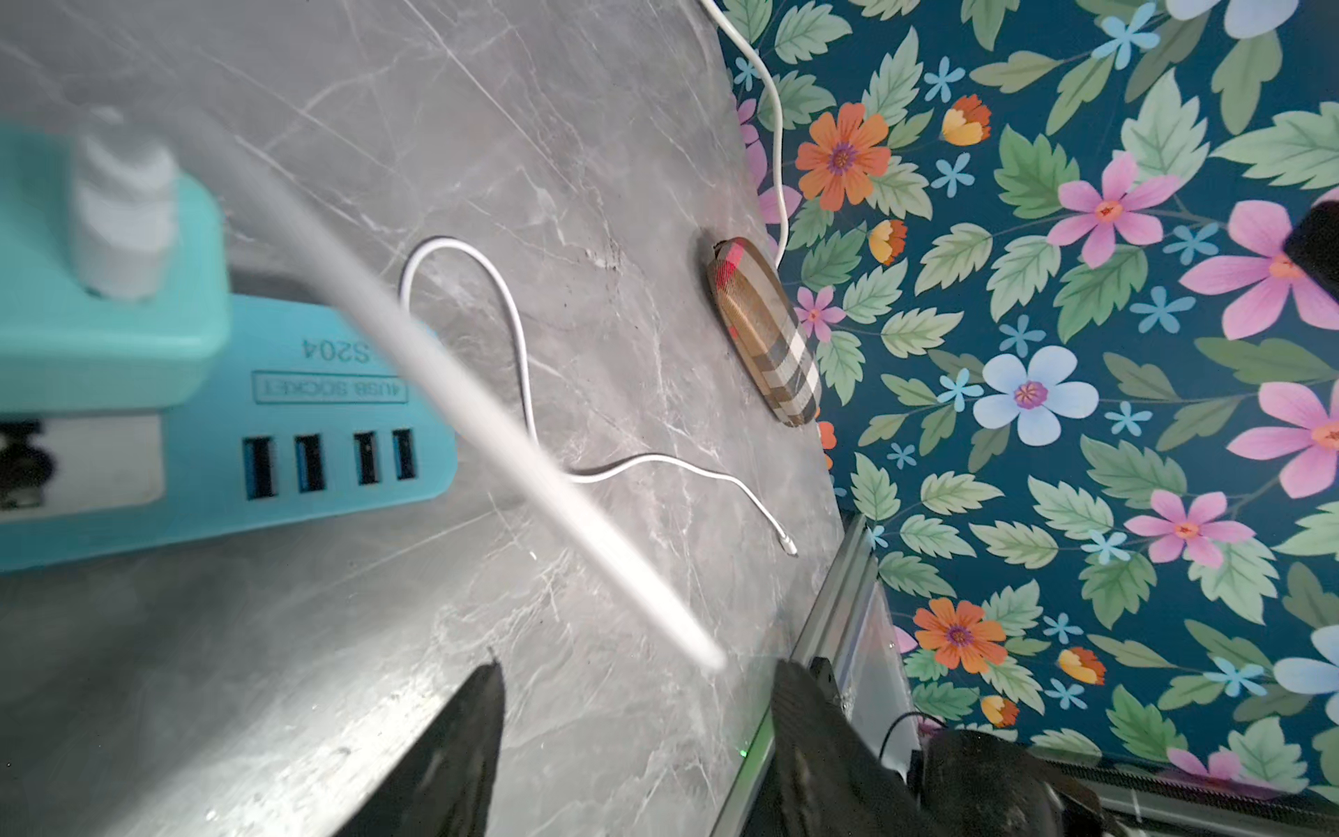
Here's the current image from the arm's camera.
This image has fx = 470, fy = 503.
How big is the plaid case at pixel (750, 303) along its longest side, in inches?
6.1 in
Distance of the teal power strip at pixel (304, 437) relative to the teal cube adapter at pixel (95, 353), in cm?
5.4 cm
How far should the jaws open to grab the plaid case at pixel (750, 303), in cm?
5.1 cm
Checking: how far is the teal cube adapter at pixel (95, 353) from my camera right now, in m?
0.058 m
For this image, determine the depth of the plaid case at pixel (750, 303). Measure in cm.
32.6 cm
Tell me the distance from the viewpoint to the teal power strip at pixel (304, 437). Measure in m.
0.110 m
